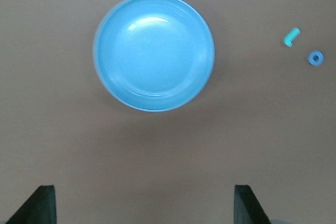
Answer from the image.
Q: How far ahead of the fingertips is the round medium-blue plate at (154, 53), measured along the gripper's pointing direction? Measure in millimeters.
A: About 363 mm
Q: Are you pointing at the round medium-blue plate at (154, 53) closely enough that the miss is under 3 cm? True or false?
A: False
